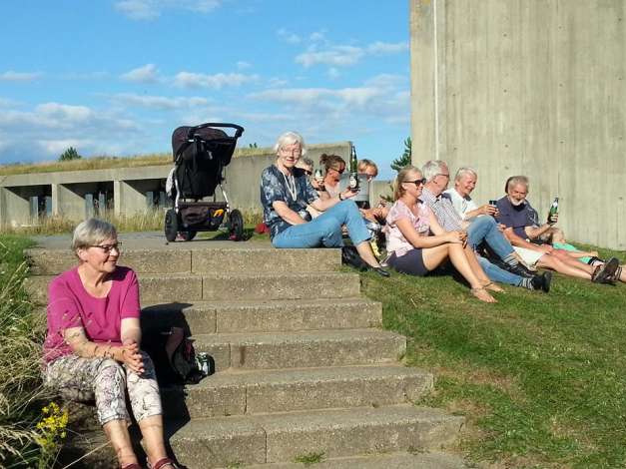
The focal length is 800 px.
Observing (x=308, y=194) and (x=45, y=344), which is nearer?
(x=45, y=344)

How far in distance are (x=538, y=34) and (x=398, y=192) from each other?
17.5 ft

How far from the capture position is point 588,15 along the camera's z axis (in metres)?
11.5

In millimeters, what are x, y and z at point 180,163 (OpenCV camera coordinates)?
(-1523, -819, 9138)

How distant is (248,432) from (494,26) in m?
8.65

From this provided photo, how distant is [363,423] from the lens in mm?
4653

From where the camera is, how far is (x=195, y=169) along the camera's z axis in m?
9.15

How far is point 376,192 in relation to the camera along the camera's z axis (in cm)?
1267

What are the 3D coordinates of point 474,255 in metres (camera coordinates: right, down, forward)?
(1.42, 0.19, 7.01)

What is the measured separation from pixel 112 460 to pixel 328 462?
1208 millimetres

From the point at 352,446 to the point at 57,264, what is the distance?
284 centimetres

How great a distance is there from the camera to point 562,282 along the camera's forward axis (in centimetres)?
795

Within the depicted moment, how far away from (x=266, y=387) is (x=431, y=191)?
363 centimetres

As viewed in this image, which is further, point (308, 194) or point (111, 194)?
point (111, 194)

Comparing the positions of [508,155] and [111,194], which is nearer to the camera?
[508,155]

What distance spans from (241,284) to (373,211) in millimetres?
2643

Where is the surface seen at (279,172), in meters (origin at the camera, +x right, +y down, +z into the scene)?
(-0.32, -0.59, 7.55)

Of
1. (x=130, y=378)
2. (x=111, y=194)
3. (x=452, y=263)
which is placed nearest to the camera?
(x=130, y=378)

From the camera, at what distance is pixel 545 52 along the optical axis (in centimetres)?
1147

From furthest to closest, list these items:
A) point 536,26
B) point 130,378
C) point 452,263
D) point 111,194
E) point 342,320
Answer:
point 111,194, point 536,26, point 452,263, point 342,320, point 130,378

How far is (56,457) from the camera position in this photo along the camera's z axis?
381 centimetres

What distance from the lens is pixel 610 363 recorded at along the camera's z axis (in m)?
5.39

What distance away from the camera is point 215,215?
9.13 metres
